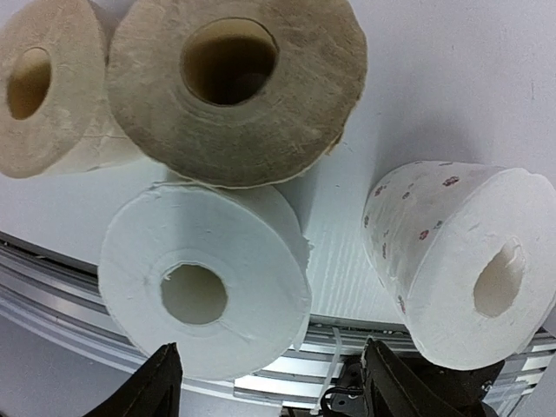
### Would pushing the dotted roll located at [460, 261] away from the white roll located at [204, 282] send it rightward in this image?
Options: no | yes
yes

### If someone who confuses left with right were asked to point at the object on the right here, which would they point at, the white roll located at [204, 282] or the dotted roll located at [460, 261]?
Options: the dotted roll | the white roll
the white roll

